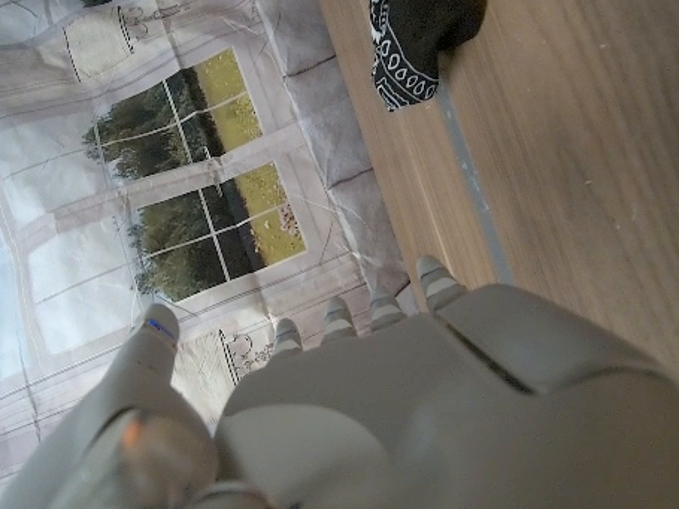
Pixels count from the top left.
How far away from the viewer does point <672, 64> sit? Round it. -> ~13 cm
Tell me how far into the scene point <75, 118> sits, measured from the camera. Round it. -> ~49 cm
Compute the depth of point <206, 329> in camera coordinates. Round it. -> ~46 cm
Judge whether point <666, 147> lies more than 30 cm away from the camera. (Y/N) -> N
Guess how far point <437, 127> is from the lens. Round it. -> ~30 cm
I want to know how far point <206, 329> is from point <424, 194>. Round it. -> ~33 cm
Estimate the true distance between point <672, 64> and point <75, 118>. Round it. -> ~67 cm
